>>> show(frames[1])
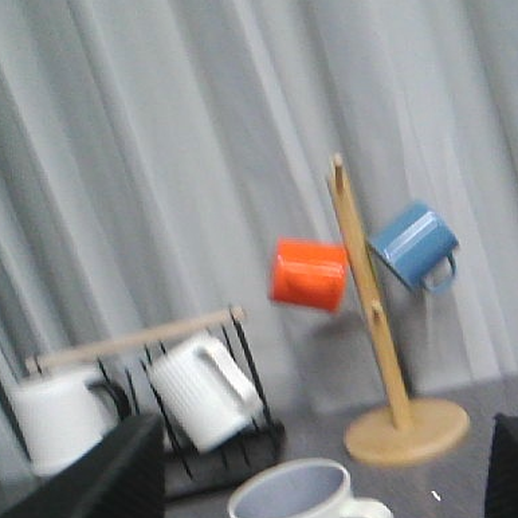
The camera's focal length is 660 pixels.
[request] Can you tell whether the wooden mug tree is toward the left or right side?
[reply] right
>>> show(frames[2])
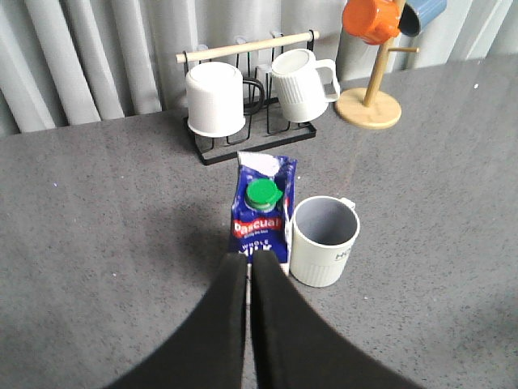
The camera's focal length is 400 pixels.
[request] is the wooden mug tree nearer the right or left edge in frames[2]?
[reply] right
